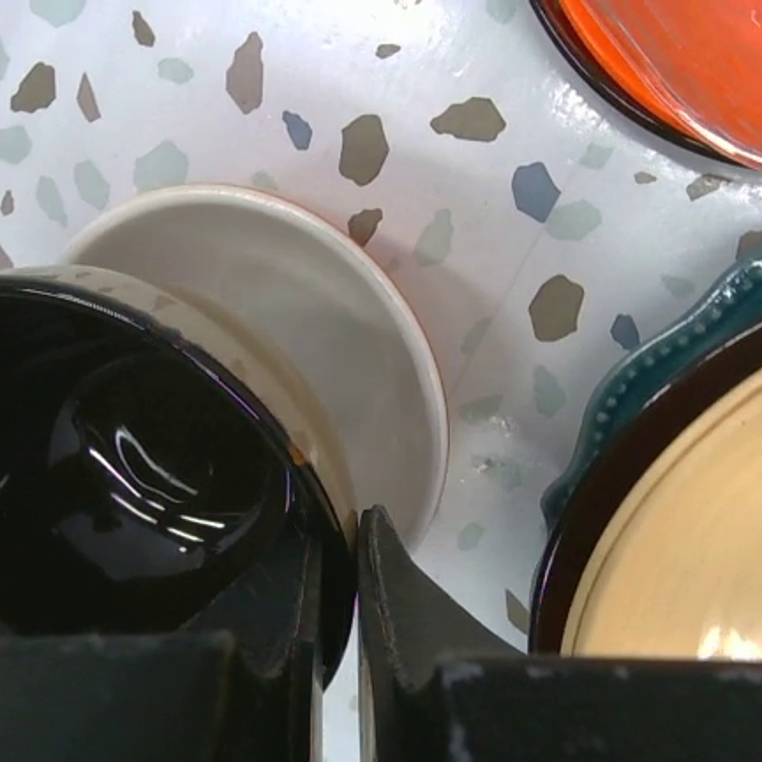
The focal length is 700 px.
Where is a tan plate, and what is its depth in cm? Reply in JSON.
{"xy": [750, 547], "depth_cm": 15.7}
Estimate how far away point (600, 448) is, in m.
0.176
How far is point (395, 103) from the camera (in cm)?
19.0
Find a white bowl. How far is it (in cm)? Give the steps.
Location: (237, 247)
Edges: (142, 194), (445, 452)
Size in pixels = sqrt((445 - 142)^2 + (452 - 194)^2) = 398 px
True size ≈ 10.9 cm
Depth = focal length * true size / size in pixels = 700 * 10.9 / 398 = 19.2 cm
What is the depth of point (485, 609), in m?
0.235
